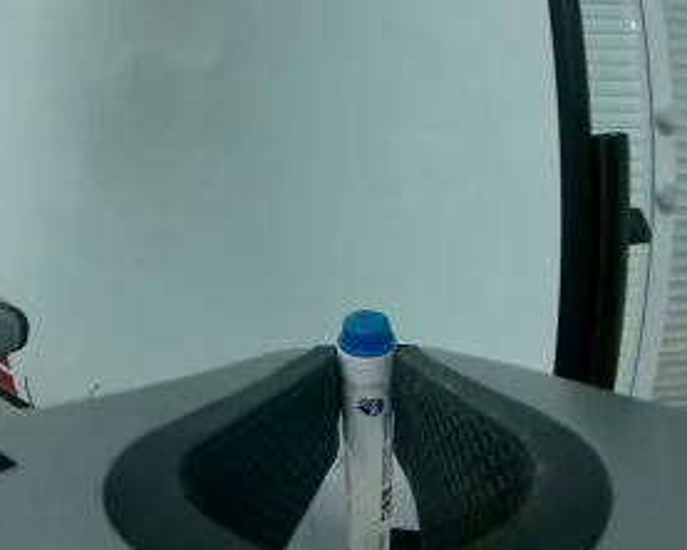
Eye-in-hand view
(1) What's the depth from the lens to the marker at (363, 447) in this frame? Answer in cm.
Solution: Looking through the camera, the marker at (363, 447) is about 12.7 cm away.
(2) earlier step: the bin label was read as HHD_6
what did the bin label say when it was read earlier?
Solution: it said HHD_6
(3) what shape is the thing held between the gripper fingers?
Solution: a long, thin cylinder
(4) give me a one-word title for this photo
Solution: grip
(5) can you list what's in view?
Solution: there's a white marker with a blue end, two dark textured gripper fingers, a big pale panel with a dark edge, and some white slats on the right.
